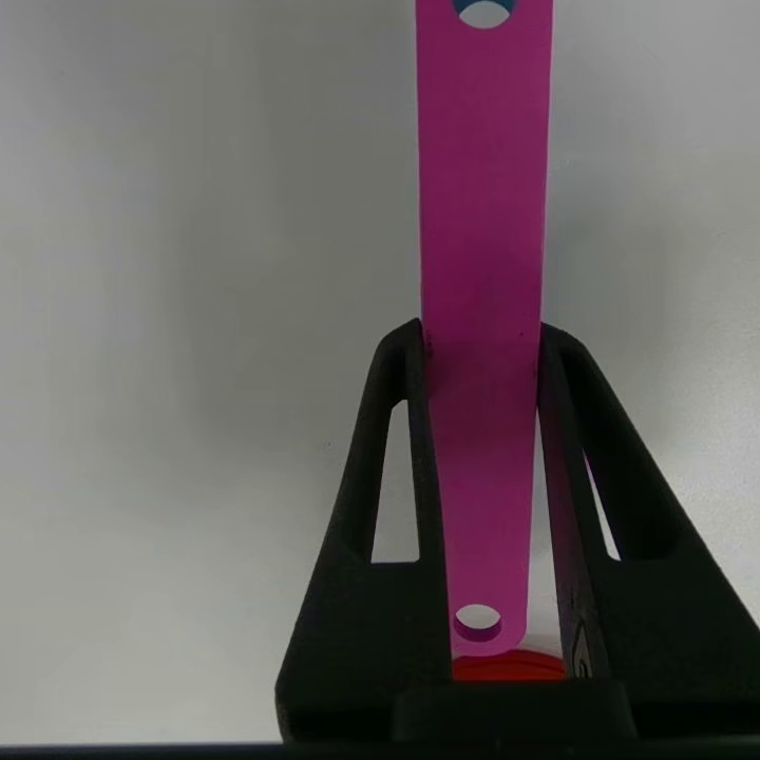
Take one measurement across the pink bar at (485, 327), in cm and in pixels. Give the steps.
Real span ≈ 1.9 cm
Endpoints: (424, 327), (539, 327)
Span in the image = 539 - 424 = 115 px
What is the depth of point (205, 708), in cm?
18.4
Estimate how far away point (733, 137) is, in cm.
13.1
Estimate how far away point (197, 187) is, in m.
0.144
